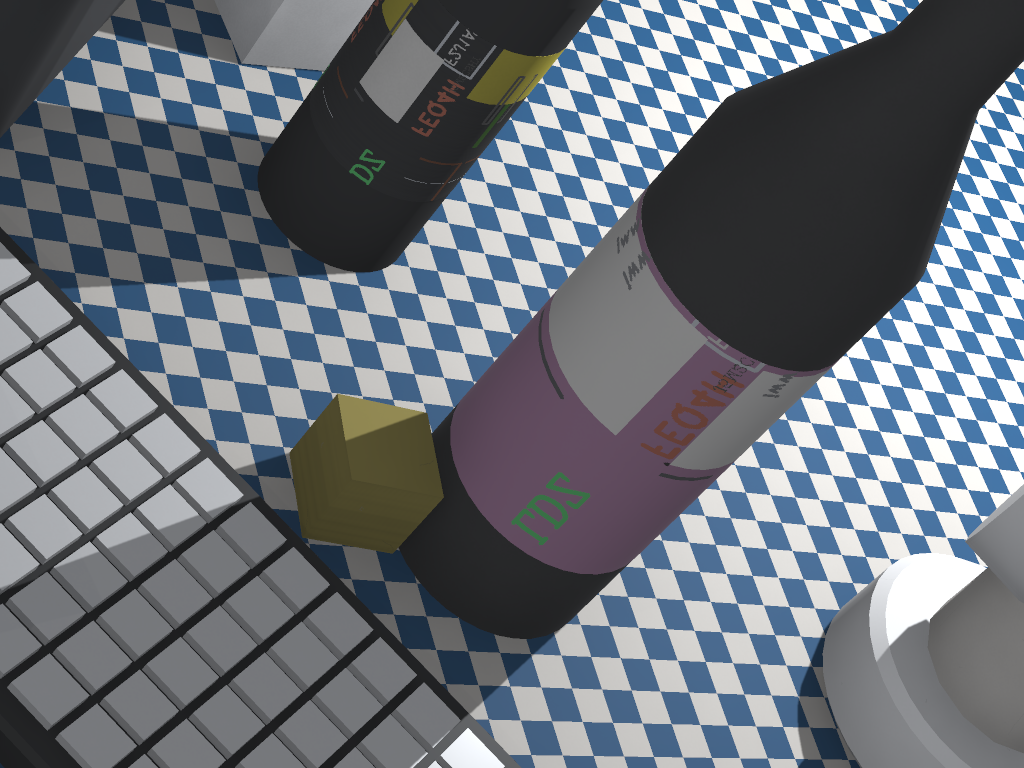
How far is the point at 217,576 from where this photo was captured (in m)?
0.707

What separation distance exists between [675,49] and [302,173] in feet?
0.904

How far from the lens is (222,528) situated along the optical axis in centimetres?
71.9

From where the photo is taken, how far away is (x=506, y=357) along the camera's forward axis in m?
0.747

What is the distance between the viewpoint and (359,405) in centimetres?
75.9

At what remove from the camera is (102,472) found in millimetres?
708

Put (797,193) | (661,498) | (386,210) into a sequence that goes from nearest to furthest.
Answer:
(797,193), (661,498), (386,210)

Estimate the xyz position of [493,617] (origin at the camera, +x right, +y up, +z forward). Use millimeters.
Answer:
(-6, -75, 771)

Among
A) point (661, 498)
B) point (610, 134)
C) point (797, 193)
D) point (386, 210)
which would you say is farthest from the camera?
point (610, 134)

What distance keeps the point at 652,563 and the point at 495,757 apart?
0.452ft

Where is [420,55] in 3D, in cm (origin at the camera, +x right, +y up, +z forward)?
(-3.0, 10.7, 77.9)

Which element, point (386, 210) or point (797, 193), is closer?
point (797, 193)

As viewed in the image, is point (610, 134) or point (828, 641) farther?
point (610, 134)

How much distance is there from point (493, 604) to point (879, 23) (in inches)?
19.69

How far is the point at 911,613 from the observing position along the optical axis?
2.764 feet

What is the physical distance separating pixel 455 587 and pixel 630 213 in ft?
0.464

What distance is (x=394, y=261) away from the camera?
0.862m

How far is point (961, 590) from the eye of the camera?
2.777ft

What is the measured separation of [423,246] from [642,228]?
0.651ft

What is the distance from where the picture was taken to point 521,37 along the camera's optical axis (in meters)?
0.768

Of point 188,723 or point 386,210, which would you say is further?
point 386,210

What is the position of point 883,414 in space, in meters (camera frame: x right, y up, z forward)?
(0.150, -0.012, 0.968)

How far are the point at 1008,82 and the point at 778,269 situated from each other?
578mm
